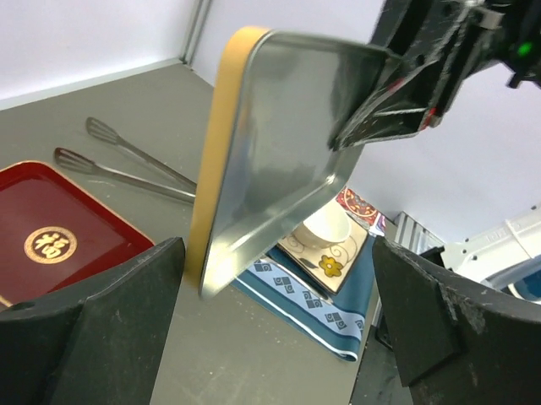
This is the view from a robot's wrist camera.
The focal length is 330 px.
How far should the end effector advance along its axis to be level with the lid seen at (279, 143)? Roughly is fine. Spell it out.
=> fifty-three millimetres
